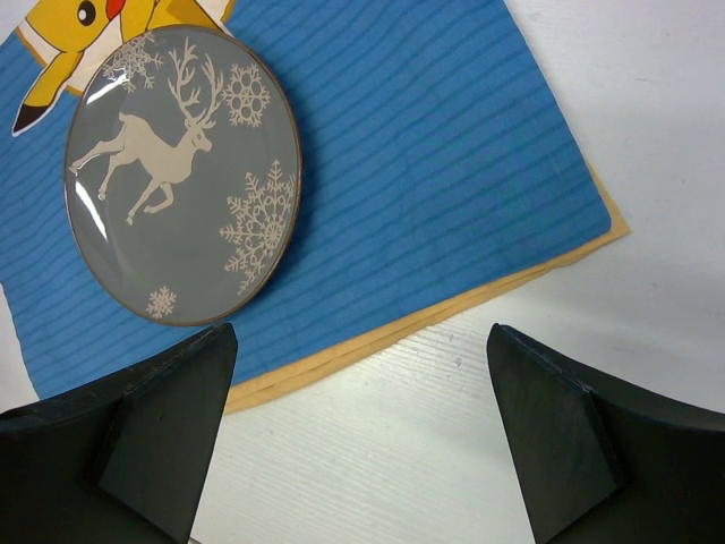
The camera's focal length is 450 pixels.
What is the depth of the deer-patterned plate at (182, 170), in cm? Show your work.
Physical size ≈ 21.1 cm
Edges: (182, 26), (182, 324)
Size in pixels = 324 - 26 = 298 px
Distance = focal length * physical size / size in pixels = 450 * 21.1 / 298 = 31.9 cm
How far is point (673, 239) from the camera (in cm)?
23.5
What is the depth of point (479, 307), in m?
0.27
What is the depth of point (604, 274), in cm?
24.8
